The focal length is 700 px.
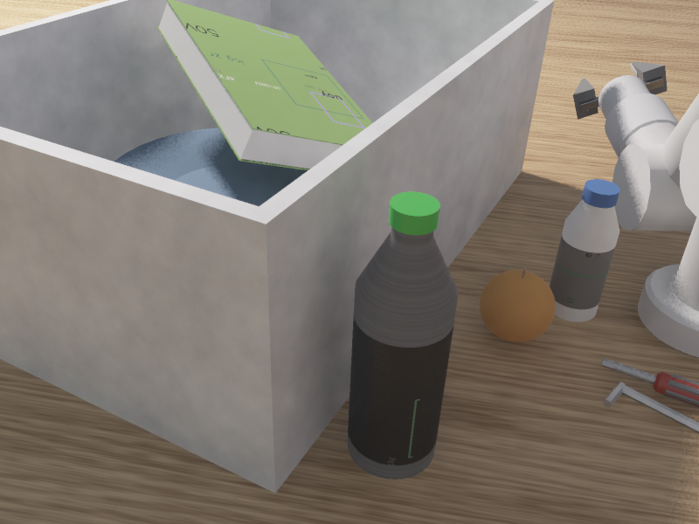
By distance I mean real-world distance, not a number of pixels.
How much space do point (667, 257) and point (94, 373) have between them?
1.969 feet

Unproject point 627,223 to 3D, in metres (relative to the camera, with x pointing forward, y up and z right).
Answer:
(0.712, 0.039, 0.282)

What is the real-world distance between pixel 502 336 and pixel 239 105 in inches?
12.13

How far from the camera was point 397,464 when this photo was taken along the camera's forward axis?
49.9 centimetres

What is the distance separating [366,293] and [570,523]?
218mm

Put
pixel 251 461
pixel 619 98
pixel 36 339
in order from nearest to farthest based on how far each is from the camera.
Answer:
pixel 251 461 < pixel 36 339 < pixel 619 98

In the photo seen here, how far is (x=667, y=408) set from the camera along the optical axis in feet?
1.868

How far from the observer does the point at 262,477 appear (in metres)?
0.493

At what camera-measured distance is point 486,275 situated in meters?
0.731

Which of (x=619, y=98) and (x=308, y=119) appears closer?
(x=308, y=119)

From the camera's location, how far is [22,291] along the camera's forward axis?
528mm

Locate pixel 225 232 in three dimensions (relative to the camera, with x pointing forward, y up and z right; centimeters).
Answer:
(39.1, 1.6, -6.9)

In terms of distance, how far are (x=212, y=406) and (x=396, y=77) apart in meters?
0.603

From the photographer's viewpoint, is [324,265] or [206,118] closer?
[324,265]

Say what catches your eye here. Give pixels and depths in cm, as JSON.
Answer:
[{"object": "book", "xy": [261, 87], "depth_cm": 66.3}, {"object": "bottle", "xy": [401, 344], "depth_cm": 43.8}]

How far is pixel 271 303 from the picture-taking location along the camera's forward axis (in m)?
0.405

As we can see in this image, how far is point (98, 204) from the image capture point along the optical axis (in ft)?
1.422

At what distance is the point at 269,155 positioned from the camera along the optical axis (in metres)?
0.617
